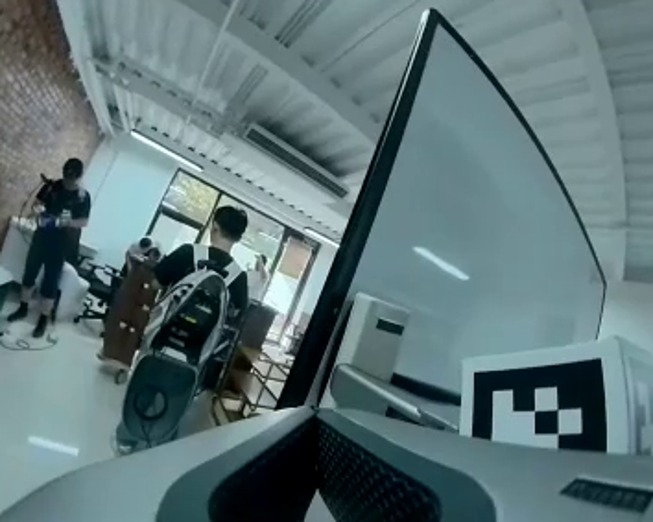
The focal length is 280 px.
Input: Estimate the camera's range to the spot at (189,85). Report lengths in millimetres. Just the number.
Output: 2663
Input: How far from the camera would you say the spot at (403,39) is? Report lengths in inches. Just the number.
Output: 58
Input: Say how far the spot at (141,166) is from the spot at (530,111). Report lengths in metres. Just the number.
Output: 5.05
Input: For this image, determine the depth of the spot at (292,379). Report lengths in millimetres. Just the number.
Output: 241
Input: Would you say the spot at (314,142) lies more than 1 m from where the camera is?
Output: Yep.
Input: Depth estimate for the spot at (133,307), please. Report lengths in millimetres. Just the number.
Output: 1979
